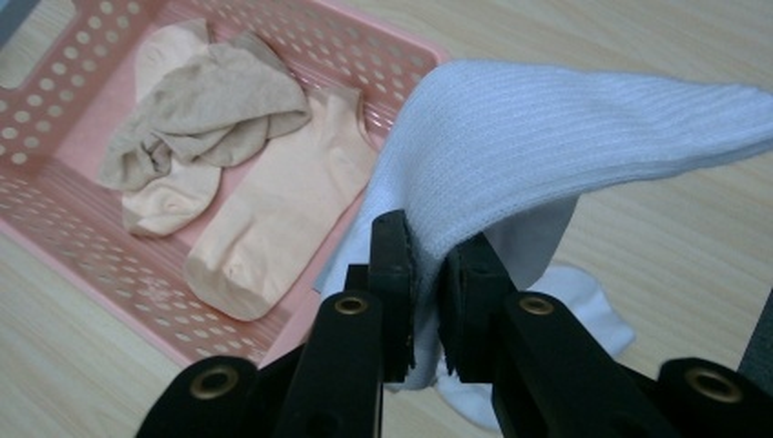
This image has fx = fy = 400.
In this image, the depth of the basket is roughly 317 millimeters.
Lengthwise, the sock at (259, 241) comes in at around 172 millimeters.
